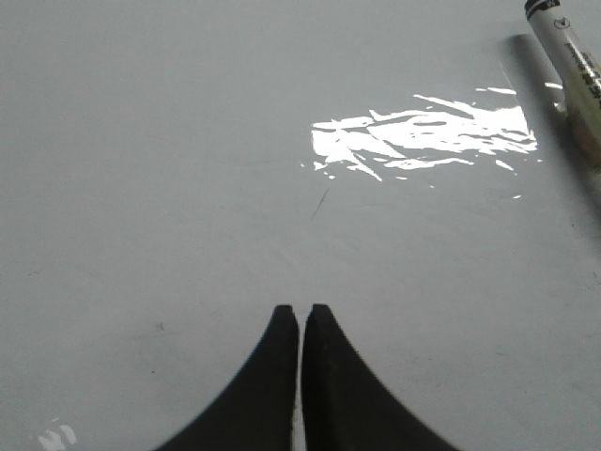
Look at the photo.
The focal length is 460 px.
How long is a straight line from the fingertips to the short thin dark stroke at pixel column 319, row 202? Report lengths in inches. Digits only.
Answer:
4.1
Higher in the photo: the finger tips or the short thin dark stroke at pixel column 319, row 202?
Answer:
the short thin dark stroke at pixel column 319, row 202
